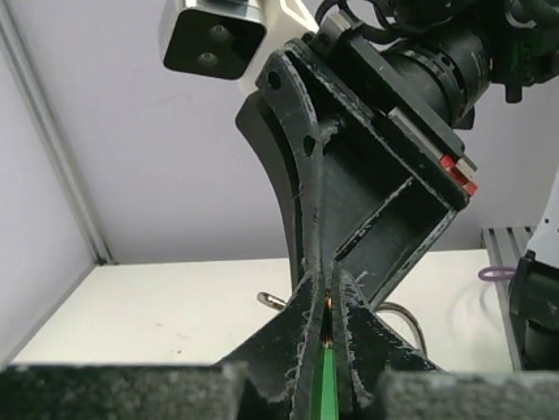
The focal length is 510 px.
Which one is farther, camera-wise: the spot at <26, 161> or the spot at <289, 185>? The spot at <26, 161>
Which one is farther, camera-wise: the spot at <429, 145> or the spot at <253, 176>? The spot at <253, 176>
Which one is farther, camera-wise: the spot at <291, 119> or the spot at <433, 320>? The spot at <433, 320>
How far is the spot at <542, 4> from me, looking through this camera in inches? 10.6 inches
